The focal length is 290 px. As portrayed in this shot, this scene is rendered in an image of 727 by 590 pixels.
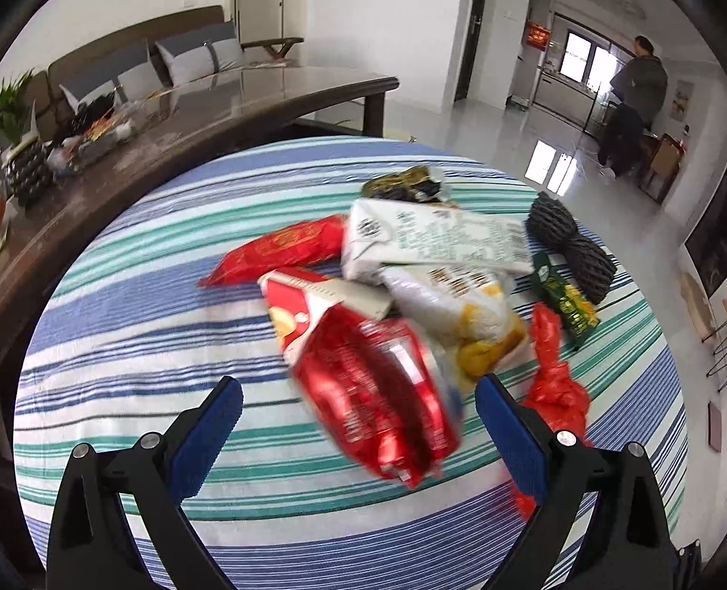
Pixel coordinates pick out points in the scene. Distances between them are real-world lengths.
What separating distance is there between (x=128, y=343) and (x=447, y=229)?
226 mm

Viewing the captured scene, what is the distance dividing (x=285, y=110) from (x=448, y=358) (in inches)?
18.78

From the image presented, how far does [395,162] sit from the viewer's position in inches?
13.07

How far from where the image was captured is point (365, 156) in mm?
336

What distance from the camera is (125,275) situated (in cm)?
19.0

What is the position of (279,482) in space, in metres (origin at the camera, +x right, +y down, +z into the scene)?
(-0.042, 0.093, 0.118)

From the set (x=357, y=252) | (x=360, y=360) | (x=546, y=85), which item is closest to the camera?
(x=360, y=360)

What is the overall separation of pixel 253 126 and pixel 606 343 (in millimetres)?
527

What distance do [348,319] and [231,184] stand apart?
0.815ft

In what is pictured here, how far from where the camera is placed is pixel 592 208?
56.61 inches

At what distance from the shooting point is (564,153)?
6.975 ft

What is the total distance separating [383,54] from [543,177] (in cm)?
164.7

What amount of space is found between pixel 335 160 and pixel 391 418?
30.7 centimetres

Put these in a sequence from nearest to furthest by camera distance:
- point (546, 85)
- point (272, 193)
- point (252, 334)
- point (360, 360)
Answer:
point (360, 360) → point (252, 334) → point (272, 193) → point (546, 85)

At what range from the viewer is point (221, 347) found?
16.2 cm

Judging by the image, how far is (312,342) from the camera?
0.118m

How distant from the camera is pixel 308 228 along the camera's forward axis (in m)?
0.195

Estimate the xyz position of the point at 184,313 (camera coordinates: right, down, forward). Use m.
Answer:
(-0.124, 0.012, 0.174)

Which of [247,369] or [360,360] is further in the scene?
[247,369]

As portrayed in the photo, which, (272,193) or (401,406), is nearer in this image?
(401,406)

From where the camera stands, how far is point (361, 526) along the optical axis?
0.107 metres

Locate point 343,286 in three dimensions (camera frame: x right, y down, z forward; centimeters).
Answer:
(-1.2, -0.5, 16.7)
